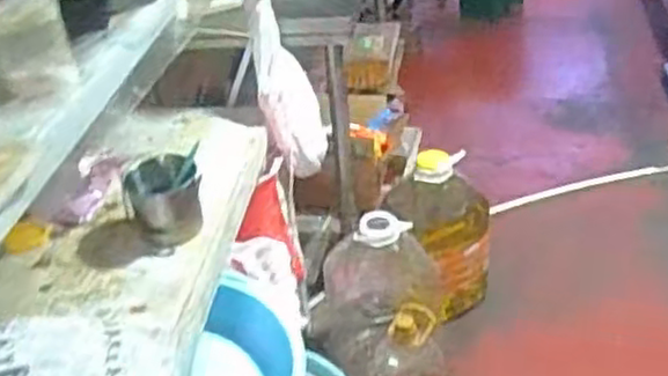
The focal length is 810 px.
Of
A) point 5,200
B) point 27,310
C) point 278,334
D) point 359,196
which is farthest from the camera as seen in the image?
point 359,196

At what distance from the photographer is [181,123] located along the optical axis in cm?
176.2

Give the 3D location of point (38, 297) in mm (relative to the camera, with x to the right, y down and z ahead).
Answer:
(-499, 184, 1366)

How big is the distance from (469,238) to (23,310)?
116.4cm

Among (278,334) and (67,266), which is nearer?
(67,266)

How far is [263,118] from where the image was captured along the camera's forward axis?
1812 millimetres

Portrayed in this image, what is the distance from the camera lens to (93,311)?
1.338 metres

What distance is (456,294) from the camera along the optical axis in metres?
2.205

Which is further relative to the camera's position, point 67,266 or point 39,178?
point 67,266

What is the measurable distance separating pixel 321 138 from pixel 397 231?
0.280m

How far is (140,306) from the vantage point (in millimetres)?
1343

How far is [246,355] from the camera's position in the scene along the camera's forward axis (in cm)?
159.6

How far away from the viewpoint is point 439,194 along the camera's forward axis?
2.127 meters

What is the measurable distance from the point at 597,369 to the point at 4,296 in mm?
1234

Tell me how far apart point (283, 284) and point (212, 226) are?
34.0 centimetres

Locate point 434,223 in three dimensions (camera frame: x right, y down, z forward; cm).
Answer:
(26.0, 9.1, 213.9)

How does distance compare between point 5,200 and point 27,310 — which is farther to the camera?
point 27,310

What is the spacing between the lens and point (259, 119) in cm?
185.6

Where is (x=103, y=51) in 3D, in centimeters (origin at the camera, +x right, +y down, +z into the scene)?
(-29.9, -17.8, 103.8)

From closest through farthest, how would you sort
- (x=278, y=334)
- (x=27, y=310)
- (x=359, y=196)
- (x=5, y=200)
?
(x=5, y=200)
(x=27, y=310)
(x=278, y=334)
(x=359, y=196)

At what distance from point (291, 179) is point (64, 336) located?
0.700 metres

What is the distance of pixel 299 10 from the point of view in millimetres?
2075

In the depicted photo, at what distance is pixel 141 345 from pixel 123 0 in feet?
1.689
